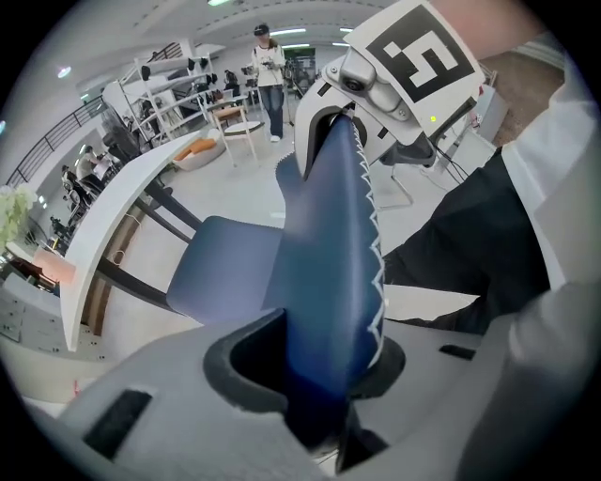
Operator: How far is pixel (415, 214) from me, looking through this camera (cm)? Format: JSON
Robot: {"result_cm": 104.7}
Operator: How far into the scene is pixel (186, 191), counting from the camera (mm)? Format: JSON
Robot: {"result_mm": 1454}
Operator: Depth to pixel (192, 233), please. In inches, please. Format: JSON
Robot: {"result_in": 42.7}
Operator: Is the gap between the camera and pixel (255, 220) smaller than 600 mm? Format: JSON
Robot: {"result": false}
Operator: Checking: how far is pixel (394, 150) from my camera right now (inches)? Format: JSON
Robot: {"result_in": 26.8}
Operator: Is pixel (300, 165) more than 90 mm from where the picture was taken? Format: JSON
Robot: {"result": true}
